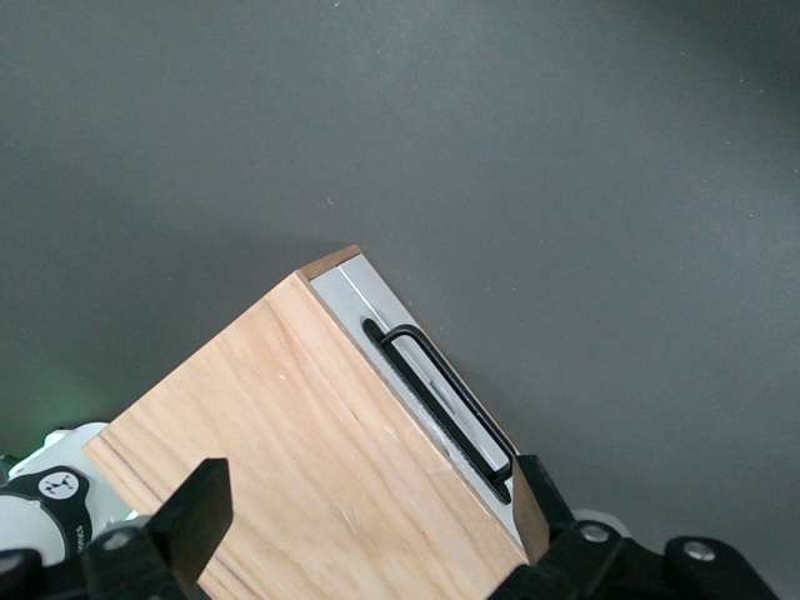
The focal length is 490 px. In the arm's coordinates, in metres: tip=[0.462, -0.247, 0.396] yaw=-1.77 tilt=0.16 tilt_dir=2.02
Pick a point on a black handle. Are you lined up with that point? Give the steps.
Black handle: pixel (495, 478)
Spot straight below the gripper: (440, 293)
Gap right in the image ≈ 0.057 m
Gap up in the image ≈ -0.139 m
Image right, in the arm's axes = (cos(yaw), sin(yaw)) = (cos(-1.77), sin(-1.77)) = (-0.198, -0.980)
Image up, in the arm's axes = (-sin(yaw), cos(yaw)) = (0.980, -0.198)
Move = gap right · image right + gap up · image up = 0.057 · (-0.198, -0.980) + (-0.139) · (0.980, -0.198) = (-0.148, -0.028) m
Goal = tip + move = (0.462, -0.247) + (-0.148, -0.028) = (0.314, -0.275) m
Distance to move = √((-0.148)² + (-0.028)²) = 0.151 m
Lined up (within 0.02 m)? 0.151 ≥ 0.02, so no
